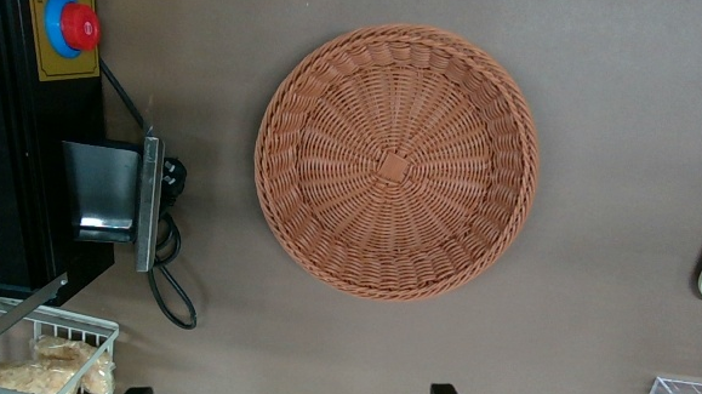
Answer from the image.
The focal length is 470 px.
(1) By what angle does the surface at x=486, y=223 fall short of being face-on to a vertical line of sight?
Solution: 53 degrees.
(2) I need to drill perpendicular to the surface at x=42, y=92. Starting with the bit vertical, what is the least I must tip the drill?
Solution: 87 degrees.
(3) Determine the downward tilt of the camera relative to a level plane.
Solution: 72 degrees.
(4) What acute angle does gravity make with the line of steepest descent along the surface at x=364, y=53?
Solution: 36 degrees.
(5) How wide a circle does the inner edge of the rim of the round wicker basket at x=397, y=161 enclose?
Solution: 27.3 cm.
